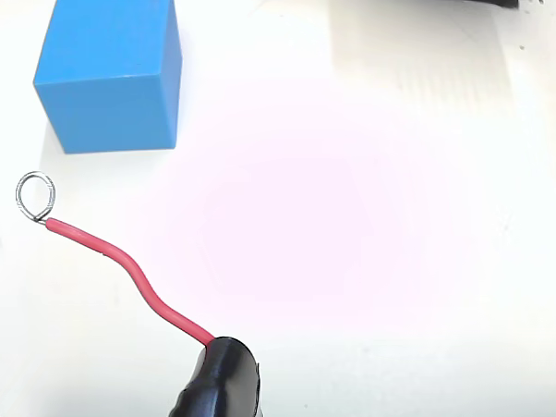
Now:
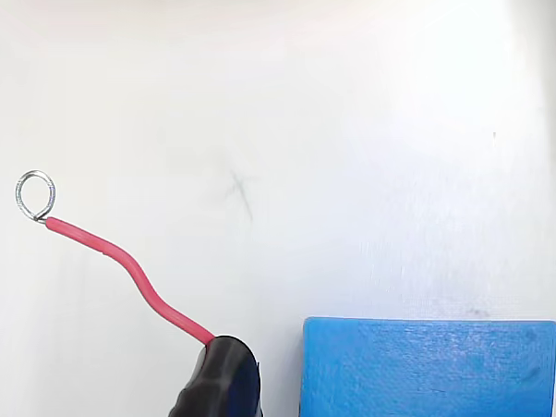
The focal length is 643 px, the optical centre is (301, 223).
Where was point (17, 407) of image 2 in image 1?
out of view
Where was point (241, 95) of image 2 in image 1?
out of view
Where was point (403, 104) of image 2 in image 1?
out of view
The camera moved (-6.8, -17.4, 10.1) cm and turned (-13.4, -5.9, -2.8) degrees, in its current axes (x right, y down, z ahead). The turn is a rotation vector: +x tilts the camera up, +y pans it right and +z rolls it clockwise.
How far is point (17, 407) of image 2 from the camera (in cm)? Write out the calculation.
Same point in image 1: out of view, so can't triangulate
Depth ≈ 16.0 cm
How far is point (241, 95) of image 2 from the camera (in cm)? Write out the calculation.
Same point in image 1: out of view, so can't triangulate
Depth ≈ 17.7 cm
